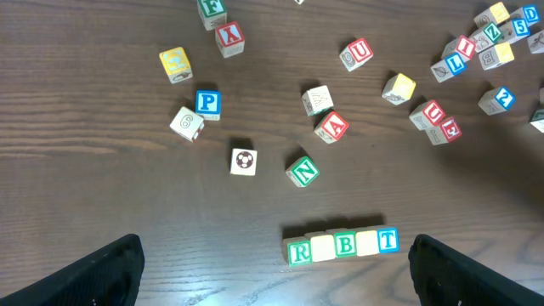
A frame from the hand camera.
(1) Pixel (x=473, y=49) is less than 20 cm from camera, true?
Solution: Nope
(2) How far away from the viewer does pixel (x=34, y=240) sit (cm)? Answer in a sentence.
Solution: From the viewpoint of this photo, pixel (x=34, y=240) is 31.4 cm away.
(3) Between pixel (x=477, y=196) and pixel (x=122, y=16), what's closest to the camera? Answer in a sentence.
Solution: Pixel (x=477, y=196) and pixel (x=122, y=16) differ in depth, and the closer of them is pixel (x=122, y=16).
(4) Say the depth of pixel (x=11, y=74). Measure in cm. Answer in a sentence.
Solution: From where the picture was taken, pixel (x=11, y=74) is about 33.1 cm away.
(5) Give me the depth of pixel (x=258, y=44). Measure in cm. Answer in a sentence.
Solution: Pixel (x=258, y=44) appears at a camera distance of 39.6 cm.
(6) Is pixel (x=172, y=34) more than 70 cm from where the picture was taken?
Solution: Nope
